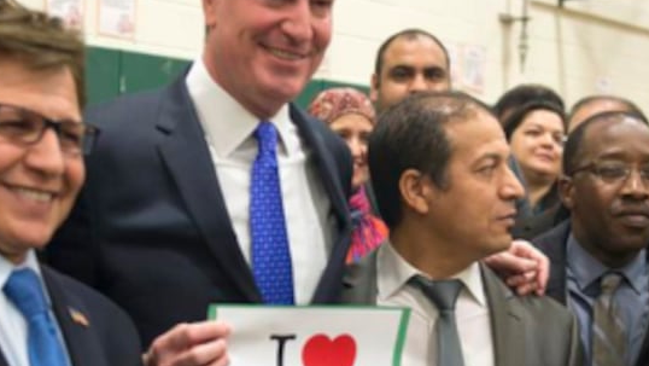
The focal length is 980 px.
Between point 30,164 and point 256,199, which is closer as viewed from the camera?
point 30,164

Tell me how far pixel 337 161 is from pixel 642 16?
681 cm

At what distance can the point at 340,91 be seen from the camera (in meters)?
3.94

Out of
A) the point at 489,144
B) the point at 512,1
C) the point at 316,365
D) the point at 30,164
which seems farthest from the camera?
the point at 512,1

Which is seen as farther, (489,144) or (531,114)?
(531,114)

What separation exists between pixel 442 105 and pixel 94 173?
847 mm

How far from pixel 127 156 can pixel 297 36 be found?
0.46m

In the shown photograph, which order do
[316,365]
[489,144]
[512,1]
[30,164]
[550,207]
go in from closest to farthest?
[30,164] → [316,365] → [489,144] → [550,207] → [512,1]

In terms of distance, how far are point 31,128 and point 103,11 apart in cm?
366

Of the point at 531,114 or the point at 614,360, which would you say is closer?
the point at 614,360

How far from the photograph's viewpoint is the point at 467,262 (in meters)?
2.30

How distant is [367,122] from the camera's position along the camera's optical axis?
3829 mm

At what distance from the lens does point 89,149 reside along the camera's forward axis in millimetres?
1818

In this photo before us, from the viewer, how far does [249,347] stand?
190 cm

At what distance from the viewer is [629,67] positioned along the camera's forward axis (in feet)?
27.7

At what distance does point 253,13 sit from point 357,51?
4.13m

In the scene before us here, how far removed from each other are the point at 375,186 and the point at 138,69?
9.63ft

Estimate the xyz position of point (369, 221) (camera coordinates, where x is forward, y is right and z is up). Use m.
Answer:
(2.89, 0.13, -0.11)

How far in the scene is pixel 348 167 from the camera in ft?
8.28

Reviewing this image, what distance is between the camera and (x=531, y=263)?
7.87ft

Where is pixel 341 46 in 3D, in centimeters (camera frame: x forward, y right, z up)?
(618, 10, 84)

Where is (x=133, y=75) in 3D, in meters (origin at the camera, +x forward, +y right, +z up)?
(5.09, -0.99, 0.55)

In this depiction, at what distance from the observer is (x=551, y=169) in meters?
4.65
